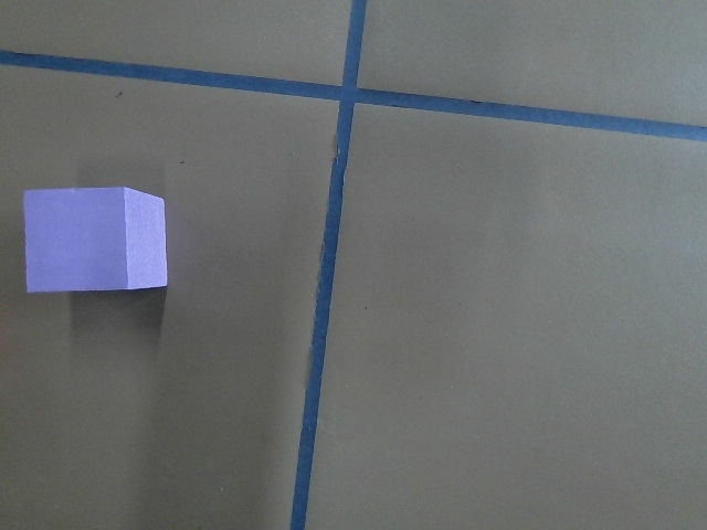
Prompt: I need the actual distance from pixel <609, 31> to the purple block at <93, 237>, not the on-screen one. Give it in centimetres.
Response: roughly 36.3 centimetres

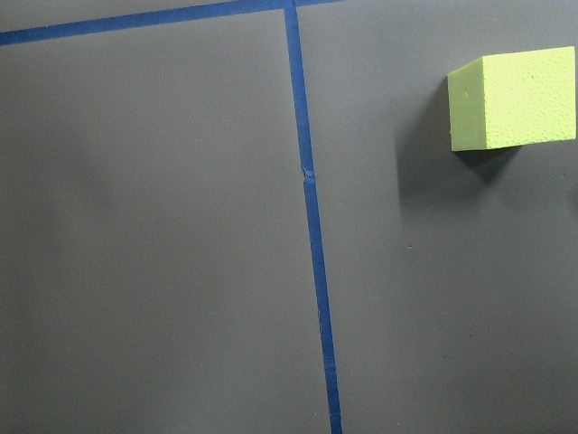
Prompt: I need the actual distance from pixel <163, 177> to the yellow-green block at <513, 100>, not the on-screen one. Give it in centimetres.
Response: roughly 25.8 centimetres

